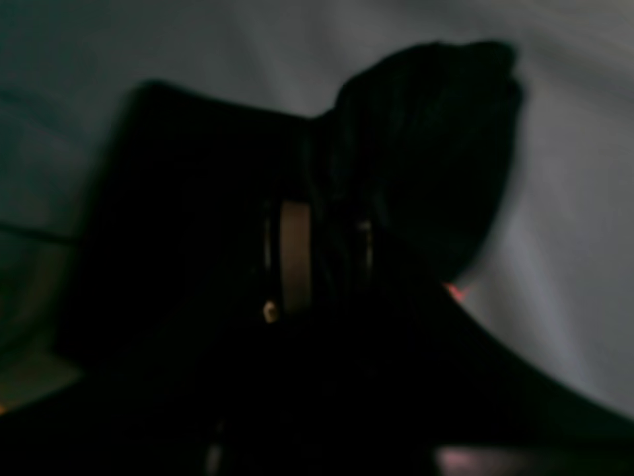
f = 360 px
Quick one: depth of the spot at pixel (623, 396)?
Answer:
The spot at pixel (623, 396) lies at roughly 19.6 cm from the camera.
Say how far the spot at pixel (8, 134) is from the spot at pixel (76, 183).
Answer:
The segment joining the spot at pixel (8, 134) and the spot at pixel (76, 183) has a length of 6.8 cm.
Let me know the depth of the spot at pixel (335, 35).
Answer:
The depth of the spot at pixel (335, 35) is 24.7 cm.
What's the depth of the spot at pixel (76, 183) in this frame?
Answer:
The camera sees the spot at pixel (76, 183) at a depth of 24.1 cm.
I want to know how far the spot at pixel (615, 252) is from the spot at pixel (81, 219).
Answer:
Measured point to point, the spot at pixel (615, 252) and the spot at pixel (81, 219) are 32.5 cm apart.
